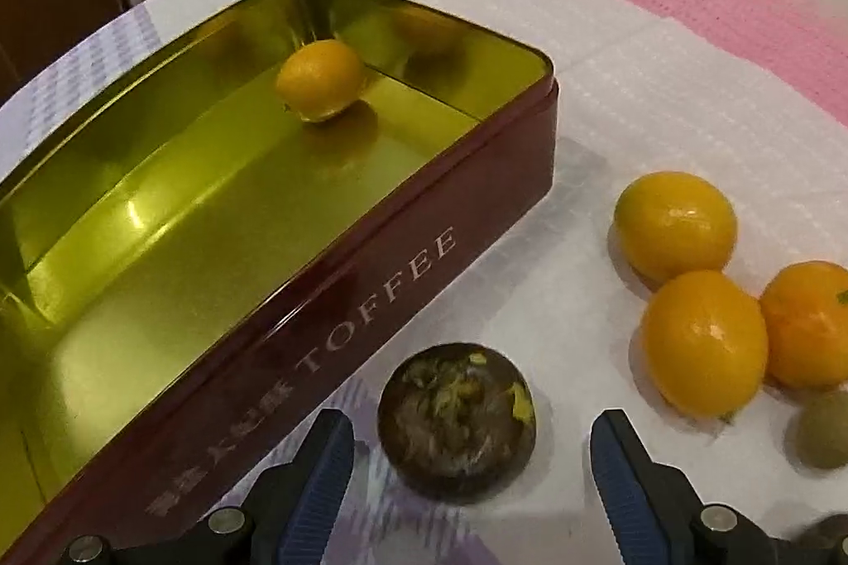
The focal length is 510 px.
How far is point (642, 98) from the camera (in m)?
0.242
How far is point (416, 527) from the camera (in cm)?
14.4
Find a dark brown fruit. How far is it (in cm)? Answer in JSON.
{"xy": [457, 420], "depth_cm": 12.8}
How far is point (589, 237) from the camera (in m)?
0.196
